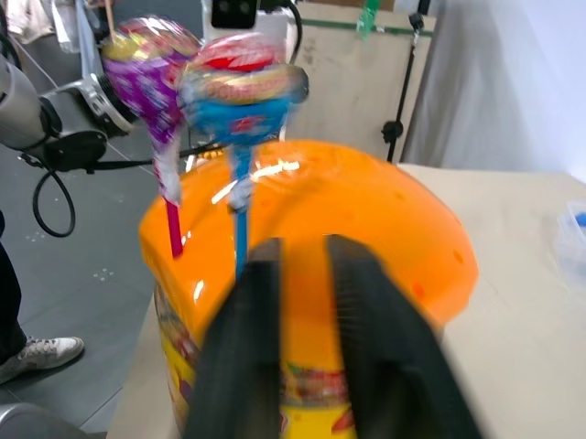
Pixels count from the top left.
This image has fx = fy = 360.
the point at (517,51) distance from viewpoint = 0.912 m
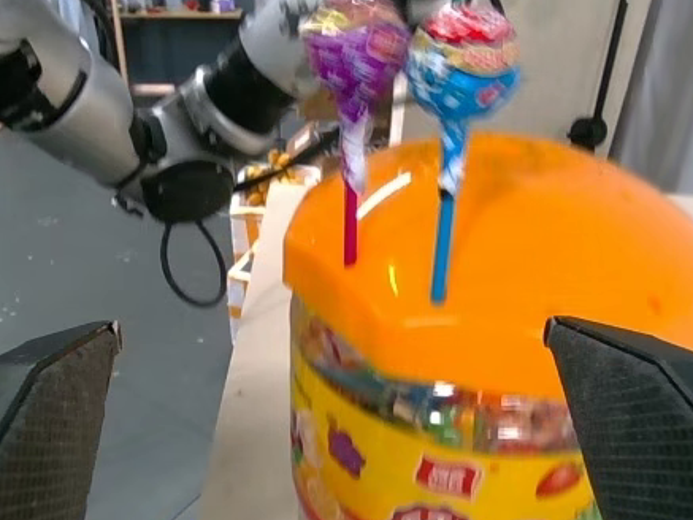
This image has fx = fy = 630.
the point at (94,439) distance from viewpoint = 0.088 m
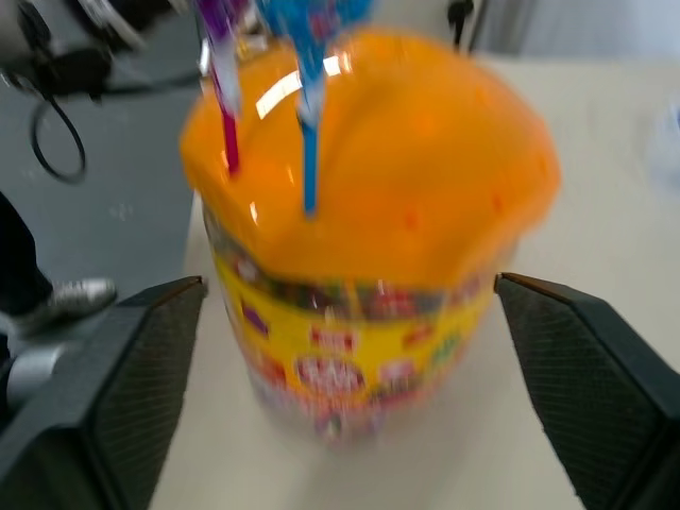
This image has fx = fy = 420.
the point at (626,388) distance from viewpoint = 0.061 m
